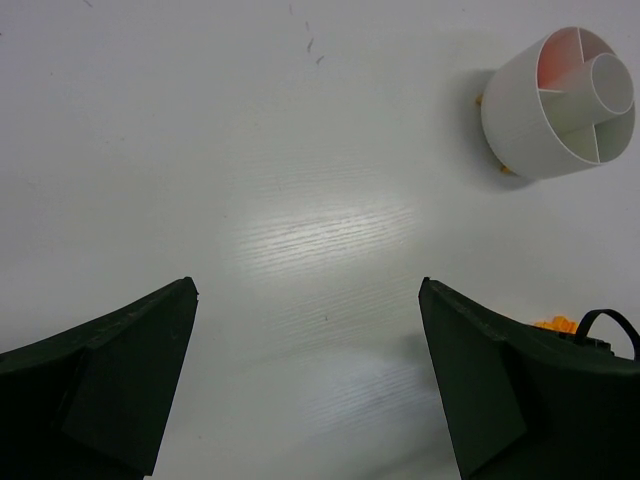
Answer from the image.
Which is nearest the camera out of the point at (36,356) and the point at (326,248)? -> The point at (36,356)
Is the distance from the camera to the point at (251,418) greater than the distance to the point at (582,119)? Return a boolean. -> False
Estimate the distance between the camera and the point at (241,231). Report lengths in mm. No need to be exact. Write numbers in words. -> Three hundred forty-nine millimetres
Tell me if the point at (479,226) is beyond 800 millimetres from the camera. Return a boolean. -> False
